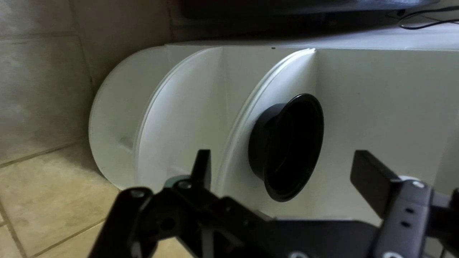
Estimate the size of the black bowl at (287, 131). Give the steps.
True size ~ 15.9 cm
Opposite edges: (269, 195), (299, 95)
Apparent size = sqrt((299 - 269)**2 + (195 - 95)**2) = 104 px
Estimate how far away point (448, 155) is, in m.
0.400
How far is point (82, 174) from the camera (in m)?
0.822
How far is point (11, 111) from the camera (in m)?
0.664
